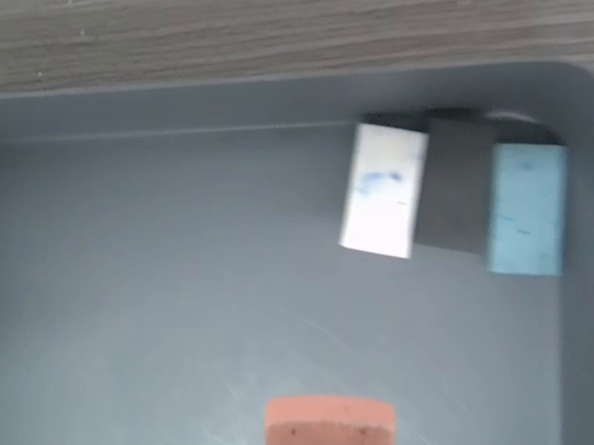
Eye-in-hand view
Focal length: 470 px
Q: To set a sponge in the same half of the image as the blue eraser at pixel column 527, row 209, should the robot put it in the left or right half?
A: right
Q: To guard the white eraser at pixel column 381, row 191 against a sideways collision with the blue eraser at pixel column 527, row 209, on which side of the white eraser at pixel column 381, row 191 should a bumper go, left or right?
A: right
